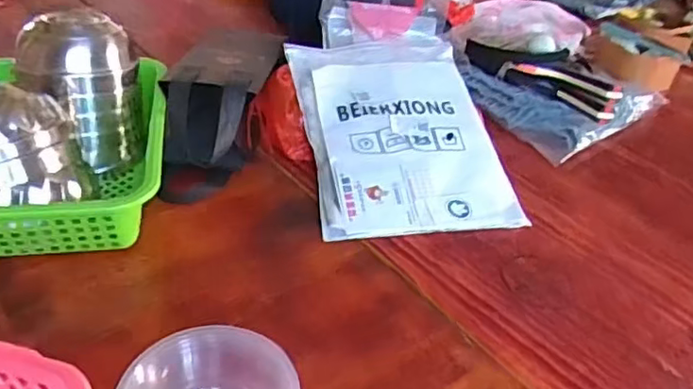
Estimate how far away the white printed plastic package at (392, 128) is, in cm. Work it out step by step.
Endpoints: (320, 223), (531, 223)
True size ≈ 25.3 cm
Apparent size = 531 - 320 = 211 px
Focal length ≈ 620 px
Depth = focal length * true size / apparent size = 620 * 25.3 / 211 = 74.3 cm
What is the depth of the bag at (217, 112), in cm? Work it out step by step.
Endpoints: (234, 30), (174, 203)
True size ≈ 22.6 cm
Apparent size = sqrt((234 - 174)^2 + (203 - 30)^2) = 183 px
Depth = focal length * true size / apparent size = 620 * 22.6 / 183 = 76.6 cm
